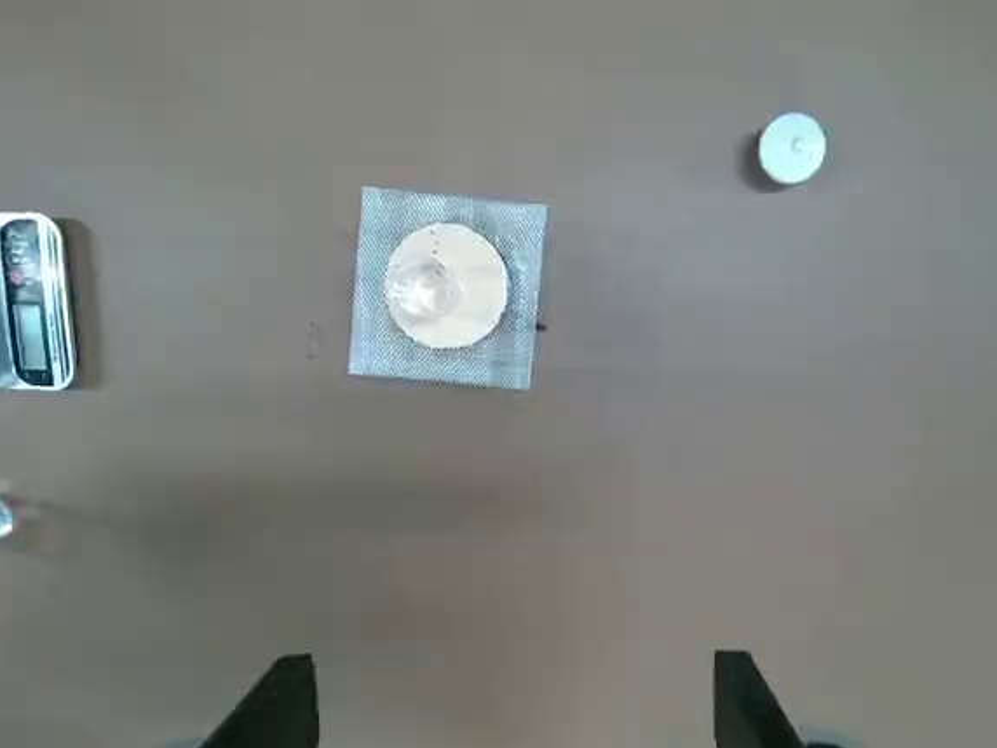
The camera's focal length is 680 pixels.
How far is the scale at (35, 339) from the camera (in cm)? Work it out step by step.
Real size ≈ 14.7 cm
Edges: (36, 215), (36, 389)
Apparent size = 389 - 215 = 174 px
Distance from the camera = focal length * real size / apparent size = 680 * 14.7 / 174 = 57.4 cm
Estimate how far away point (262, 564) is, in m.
0.63
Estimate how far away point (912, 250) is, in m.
0.57
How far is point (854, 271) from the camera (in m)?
0.57
